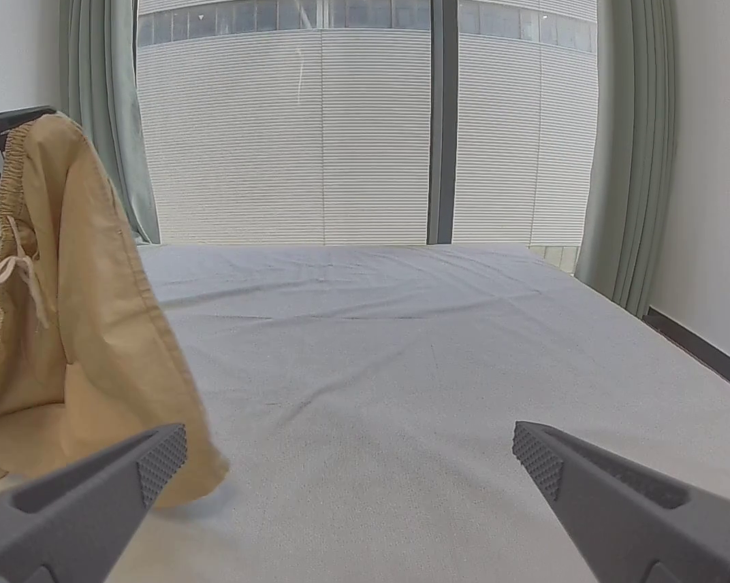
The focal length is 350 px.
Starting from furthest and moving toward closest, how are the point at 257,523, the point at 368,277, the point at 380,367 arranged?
1. the point at 368,277
2. the point at 380,367
3. the point at 257,523

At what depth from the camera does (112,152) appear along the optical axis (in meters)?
1.205

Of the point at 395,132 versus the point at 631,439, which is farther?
the point at 395,132

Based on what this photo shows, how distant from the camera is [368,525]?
0.356 meters

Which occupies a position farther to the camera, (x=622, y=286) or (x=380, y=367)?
(x=622, y=286)

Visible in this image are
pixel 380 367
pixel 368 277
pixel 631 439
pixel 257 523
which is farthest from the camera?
pixel 368 277

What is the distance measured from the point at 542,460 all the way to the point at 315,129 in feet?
5.097

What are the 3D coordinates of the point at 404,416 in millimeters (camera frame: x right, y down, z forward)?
(59, 189, 521)

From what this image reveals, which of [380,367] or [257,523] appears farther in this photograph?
[380,367]

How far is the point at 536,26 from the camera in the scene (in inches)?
47.37

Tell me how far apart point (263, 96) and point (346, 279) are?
93.1 centimetres

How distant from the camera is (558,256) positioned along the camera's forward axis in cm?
156.3

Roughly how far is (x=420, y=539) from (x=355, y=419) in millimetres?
205

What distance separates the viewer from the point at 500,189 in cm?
145.6

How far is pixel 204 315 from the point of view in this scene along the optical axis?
0.810m

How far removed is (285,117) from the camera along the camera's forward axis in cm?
139.0

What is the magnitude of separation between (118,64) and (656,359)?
199.3cm

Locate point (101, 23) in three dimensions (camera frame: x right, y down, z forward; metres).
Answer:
(-1.111, -1.094, 0.981)

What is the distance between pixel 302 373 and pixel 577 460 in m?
0.582

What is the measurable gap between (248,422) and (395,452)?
0.218 metres

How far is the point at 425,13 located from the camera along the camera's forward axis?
1.260 meters

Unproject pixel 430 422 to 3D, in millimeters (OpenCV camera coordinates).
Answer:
(97, 193, 507)

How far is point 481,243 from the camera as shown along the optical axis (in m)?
1.460
